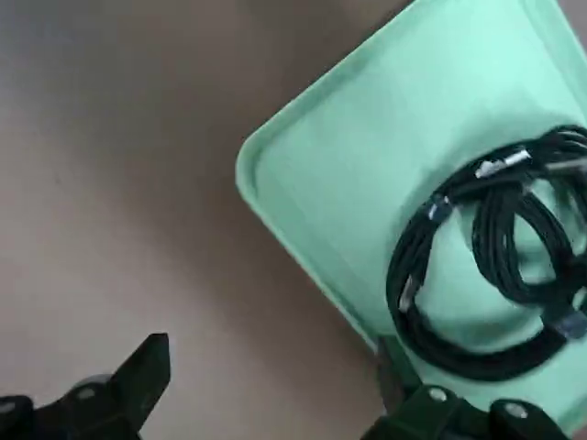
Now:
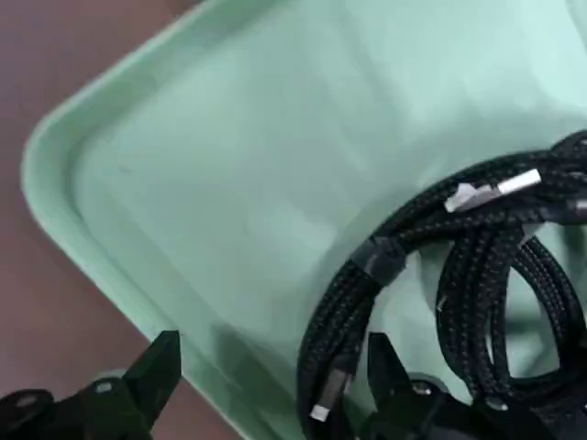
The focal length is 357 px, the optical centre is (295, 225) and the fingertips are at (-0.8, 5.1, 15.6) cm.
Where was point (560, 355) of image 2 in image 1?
[555, 270]
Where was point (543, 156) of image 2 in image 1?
[531, 143]
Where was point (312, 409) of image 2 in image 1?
[399, 305]
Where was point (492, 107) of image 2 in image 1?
[499, 112]
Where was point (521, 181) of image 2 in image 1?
[519, 158]
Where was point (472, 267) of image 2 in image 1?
[494, 211]
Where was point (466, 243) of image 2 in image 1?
[488, 196]
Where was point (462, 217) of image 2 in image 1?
[485, 181]
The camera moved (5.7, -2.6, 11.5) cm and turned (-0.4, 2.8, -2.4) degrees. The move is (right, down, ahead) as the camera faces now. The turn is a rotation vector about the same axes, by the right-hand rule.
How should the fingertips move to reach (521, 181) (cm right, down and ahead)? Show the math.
Match in image 1: (519, 158)
Lens distortion: small, but the point shifts too little to triangulate reliably
Depth by eye: about 14.2 cm
Right of the camera = (x - centre x) * depth / focal length = (521 - 295) * 14.2 / 357 = 9.0 cm
Down from the camera = (y - centre y) * depth / focal length = (181 - 225) * 14.2 / 357 = -1.8 cm
Offset = (right, down, depth) - fingertips = (9.0, -1.8, 14.2) - (-0.8, 5.1, 15.6) = (9.8, -6.9, -1.4) cm
Between the fingers? no
